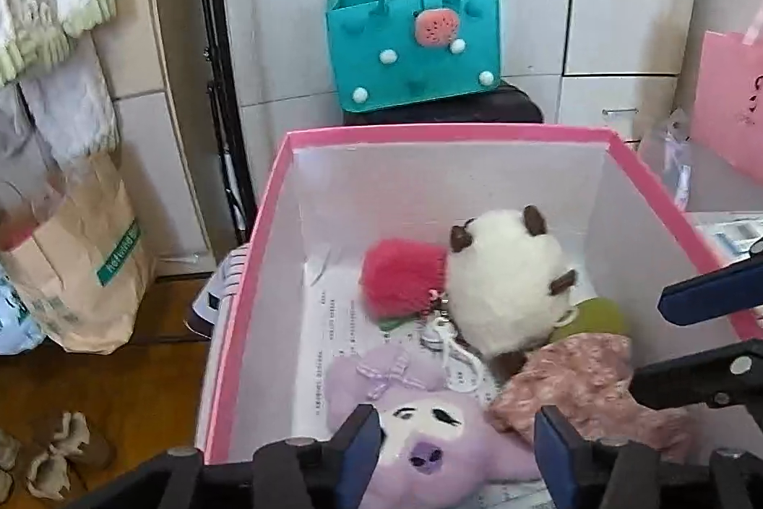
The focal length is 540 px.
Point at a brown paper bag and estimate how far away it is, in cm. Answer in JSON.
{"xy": [81, 266], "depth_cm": 83.9}
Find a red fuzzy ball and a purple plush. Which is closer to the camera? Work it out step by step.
Red fuzzy ball: at (402, 277), depth ≈ 31.6 cm
Purple plush: at (442, 439), depth ≈ 23.2 cm
Compare the depths: 23.2 < 31.6
Closer to the camera: purple plush
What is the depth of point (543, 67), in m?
1.118
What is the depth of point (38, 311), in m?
0.824
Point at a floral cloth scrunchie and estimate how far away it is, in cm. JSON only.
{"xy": [587, 389], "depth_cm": 23.7}
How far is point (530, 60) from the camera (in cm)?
110.0
